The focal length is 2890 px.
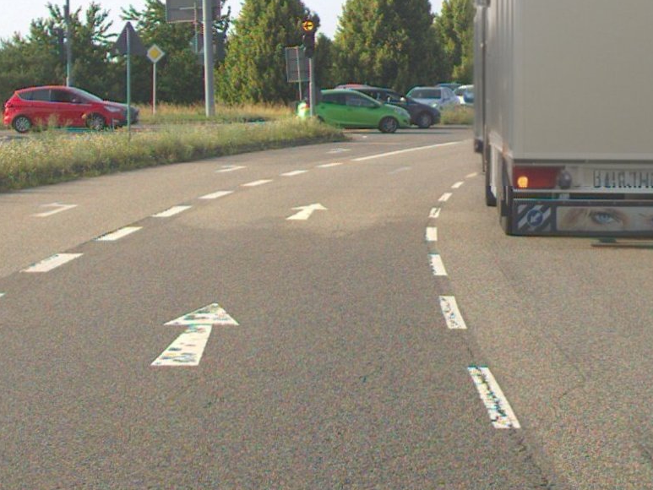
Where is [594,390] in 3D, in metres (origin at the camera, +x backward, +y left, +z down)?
(-15.26, -1.41, 0.76)

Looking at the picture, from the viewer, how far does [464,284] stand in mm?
23683

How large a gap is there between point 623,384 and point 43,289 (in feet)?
26.7

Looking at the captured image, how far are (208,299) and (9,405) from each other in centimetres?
738

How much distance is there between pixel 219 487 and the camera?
37.6 feet

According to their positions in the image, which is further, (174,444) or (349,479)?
(174,444)

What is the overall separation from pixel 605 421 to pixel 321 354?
3.91m

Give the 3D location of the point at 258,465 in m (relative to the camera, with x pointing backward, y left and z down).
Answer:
(-12.23, 0.29, 0.92)

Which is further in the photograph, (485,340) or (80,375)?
(485,340)

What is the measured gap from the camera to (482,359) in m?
17.0

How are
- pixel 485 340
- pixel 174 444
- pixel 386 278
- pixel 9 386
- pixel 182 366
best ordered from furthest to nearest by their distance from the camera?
pixel 386 278 → pixel 485 340 → pixel 182 366 → pixel 9 386 → pixel 174 444

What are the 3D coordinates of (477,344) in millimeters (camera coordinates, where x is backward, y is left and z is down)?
(-18125, -944, 613)

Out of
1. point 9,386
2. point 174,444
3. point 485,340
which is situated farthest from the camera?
point 485,340

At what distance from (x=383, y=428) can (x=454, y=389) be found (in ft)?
6.04

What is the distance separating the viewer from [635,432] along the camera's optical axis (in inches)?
528

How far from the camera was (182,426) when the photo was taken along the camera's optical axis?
13.6 metres

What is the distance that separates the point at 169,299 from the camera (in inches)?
857

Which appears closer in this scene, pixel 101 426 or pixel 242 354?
pixel 101 426

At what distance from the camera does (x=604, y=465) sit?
12.3 m

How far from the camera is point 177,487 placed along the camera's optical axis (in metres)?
11.5

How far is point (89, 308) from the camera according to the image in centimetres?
2096

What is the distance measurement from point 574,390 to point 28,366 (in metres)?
3.28

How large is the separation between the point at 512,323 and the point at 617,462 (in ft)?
24.3
